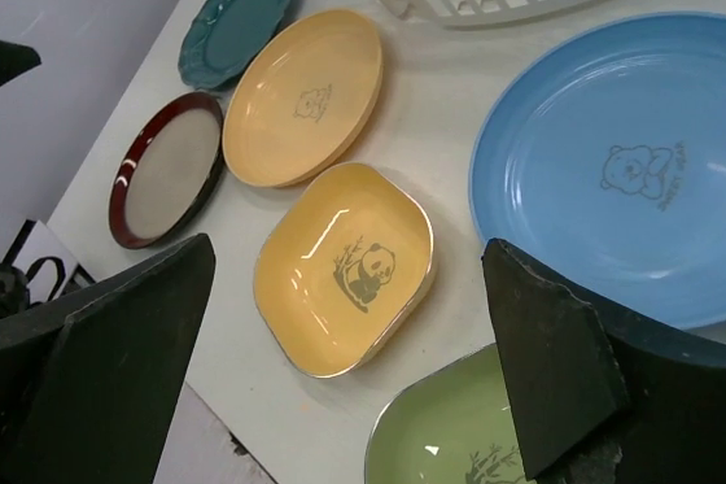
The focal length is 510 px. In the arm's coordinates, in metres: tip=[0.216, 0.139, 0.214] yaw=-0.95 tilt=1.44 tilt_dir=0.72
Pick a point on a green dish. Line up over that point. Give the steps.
Green dish: pixel (473, 454)
Where the gripper would land: (547, 361)
Offset right in the picture ≈ -0.051 m
Offset up in the picture ≈ -0.047 m
Picture right, in the arm's axes = (cos(yaw), sin(yaw)) = (cos(-0.95), sin(-0.95)) = (0.582, -0.813)
Picture up, in the arm's axes = (-sin(yaw), cos(yaw)) = (0.813, 0.582)
Move = offset right * picture right + offset up * picture up = -0.051 * (0.582, -0.813) + (-0.047) * (0.813, 0.582) = (-0.068, 0.014) m
Goal = tip + move = (0.216, 0.139) + (-0.068, 0.014) = (0.148, 0.153) m
Distance to move = sqrt((-0.068)^2 + 0.014^2) = 0.069 m
Already lined up (within 0.02 m)? 0.069 >= 0.02, so no
